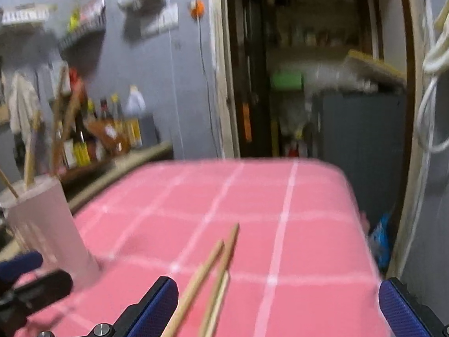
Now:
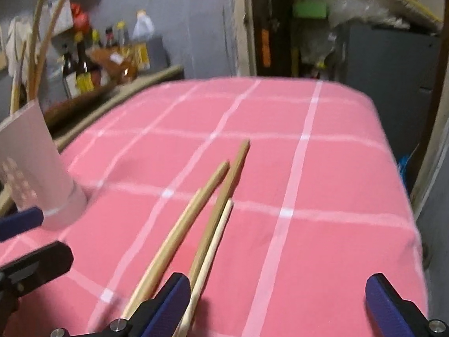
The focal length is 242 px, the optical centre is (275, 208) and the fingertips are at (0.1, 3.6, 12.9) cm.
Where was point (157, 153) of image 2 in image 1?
[161, 232]
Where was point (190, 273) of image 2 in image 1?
[199, 331]
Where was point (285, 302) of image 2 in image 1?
out of view
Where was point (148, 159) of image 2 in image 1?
[153, 236]
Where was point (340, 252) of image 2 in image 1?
[317, 306]
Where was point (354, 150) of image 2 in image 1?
[325, 224]
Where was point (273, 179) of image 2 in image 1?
[261, 253]
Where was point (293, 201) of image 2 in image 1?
[277, 269]
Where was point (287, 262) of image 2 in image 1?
[275, 317]
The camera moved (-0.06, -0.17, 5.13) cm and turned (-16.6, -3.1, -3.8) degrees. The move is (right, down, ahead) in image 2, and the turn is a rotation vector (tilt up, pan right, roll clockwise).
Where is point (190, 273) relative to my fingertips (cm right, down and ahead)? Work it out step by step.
Match in image 1: (199, 331)
Lens distortion: too large to triangulate
Estimated depth ≈ 14.2 cm
Right of the camera ≈ -5.4 cm
Down from the camera ≈ 4.0 cm
Offset = (right, down, depth) - fingertips = (-5.4, 4.0, 14.2) - (0.1, 3.6, 12.9) = (-5.5, 0.4, 1.3) cm
Is that point where the fingertips would close? no
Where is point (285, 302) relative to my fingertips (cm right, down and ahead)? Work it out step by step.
Match in image 1: out of view, so can't triangulate
Estimated depth ≈ 13.0 cm
Right of the camera ≈ 0.6 cm
Down from the camera ≈ 5.3 cm
Offset = (right, down, depth) - fingertips = (0.6, 5.3, 13.0) - (0.1, 3.6, 12.9) = (0.5, 1.7, 0.1) cm
Is that point where the fingertips would close? maybe
